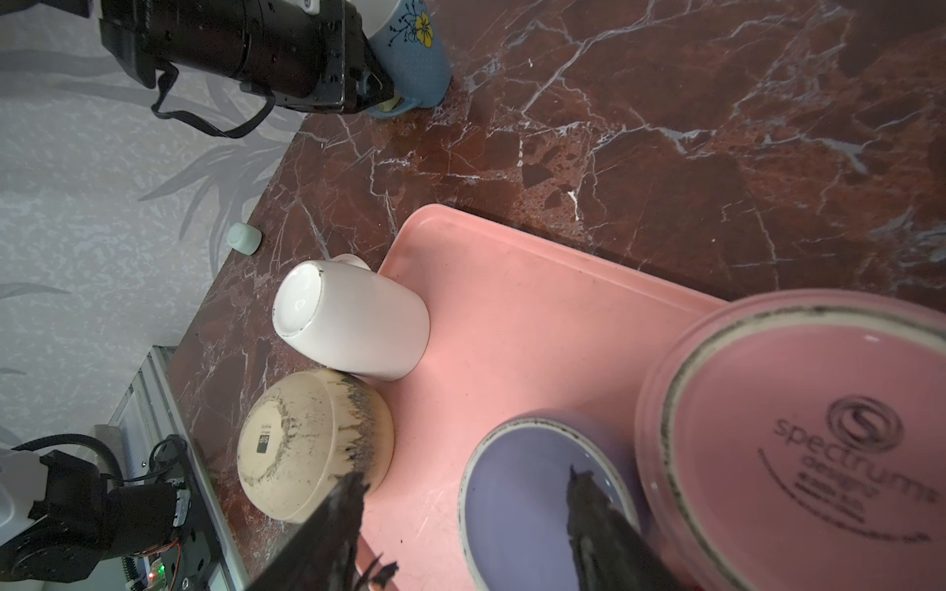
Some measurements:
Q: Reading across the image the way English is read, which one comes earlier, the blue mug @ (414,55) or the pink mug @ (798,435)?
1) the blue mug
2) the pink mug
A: 1)
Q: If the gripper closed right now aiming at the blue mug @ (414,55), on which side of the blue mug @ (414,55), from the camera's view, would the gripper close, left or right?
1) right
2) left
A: 1)
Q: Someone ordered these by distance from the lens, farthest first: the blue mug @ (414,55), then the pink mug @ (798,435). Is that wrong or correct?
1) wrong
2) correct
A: 2)
